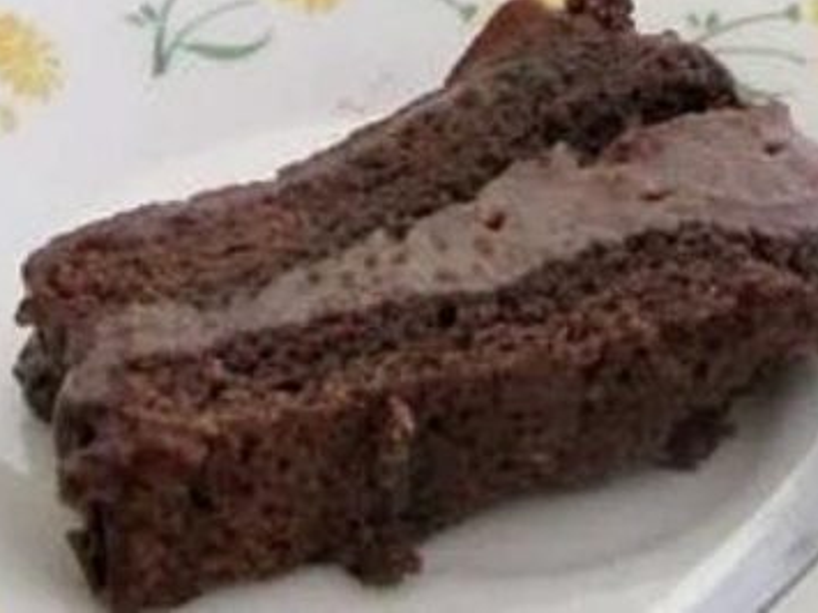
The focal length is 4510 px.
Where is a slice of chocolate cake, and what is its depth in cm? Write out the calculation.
Position in the image: (379, 169)
Endpoints: (26, 321), (676, 38)
Apparent size = sqrt((676 - 26)^2 + (321 - 38)^2) = 709 px
True size: about 9.4 cm
Distance from the camera = focal length * true size / apparent size = 4510 * 9.4 / 709 = 59.8 cm
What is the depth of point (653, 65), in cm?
60.9
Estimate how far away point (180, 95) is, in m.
0.622
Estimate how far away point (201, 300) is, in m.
0.574
